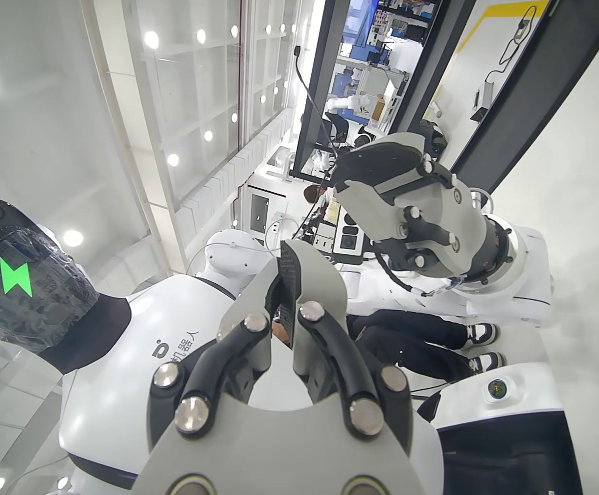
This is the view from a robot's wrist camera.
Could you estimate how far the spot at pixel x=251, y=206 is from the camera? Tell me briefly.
That's 18.1 ft.
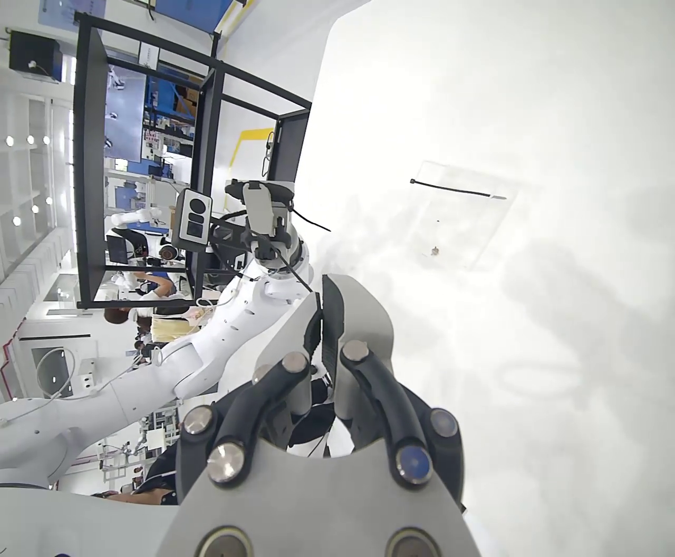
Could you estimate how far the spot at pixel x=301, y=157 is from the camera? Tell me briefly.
That's 1.9 ft.
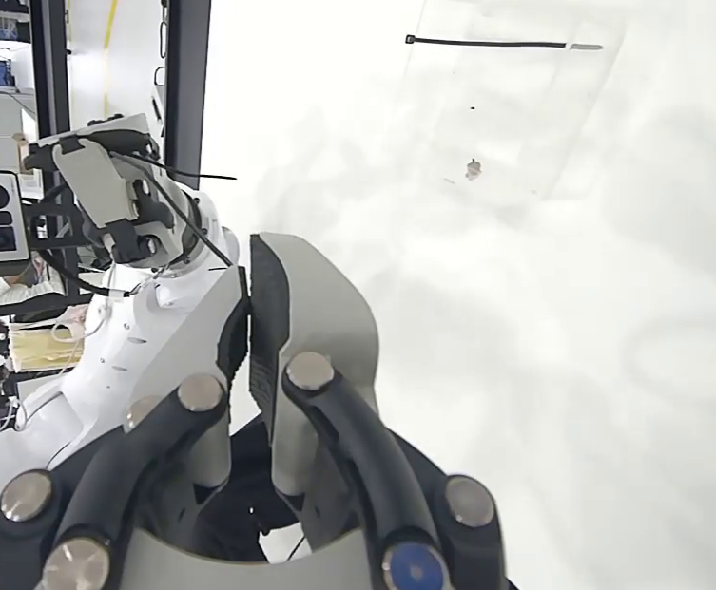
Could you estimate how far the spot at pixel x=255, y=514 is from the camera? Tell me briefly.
That's 3.3 ft.
